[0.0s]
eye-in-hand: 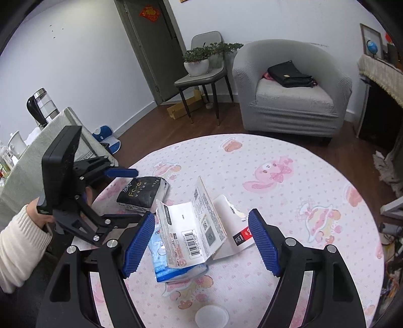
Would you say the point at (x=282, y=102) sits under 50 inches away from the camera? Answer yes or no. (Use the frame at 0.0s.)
Yes
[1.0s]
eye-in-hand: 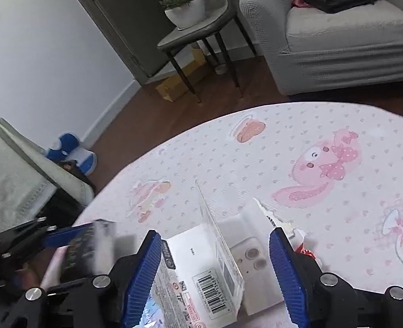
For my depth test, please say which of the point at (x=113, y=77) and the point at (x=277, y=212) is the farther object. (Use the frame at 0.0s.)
The point at (x=113, y=77)
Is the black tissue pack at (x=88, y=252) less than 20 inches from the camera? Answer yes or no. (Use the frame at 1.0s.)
Yes
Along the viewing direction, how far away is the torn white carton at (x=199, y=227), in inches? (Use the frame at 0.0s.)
About 6 inches
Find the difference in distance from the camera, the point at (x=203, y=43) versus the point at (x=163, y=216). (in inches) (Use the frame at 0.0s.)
About 35 inches
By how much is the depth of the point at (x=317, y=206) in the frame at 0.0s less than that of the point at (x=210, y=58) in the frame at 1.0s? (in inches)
59 inches
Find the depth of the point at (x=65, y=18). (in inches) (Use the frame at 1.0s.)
About 63 inches
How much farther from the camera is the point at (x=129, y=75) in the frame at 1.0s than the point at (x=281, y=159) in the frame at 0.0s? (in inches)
80 inches
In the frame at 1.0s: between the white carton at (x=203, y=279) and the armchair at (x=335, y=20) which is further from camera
The armchair
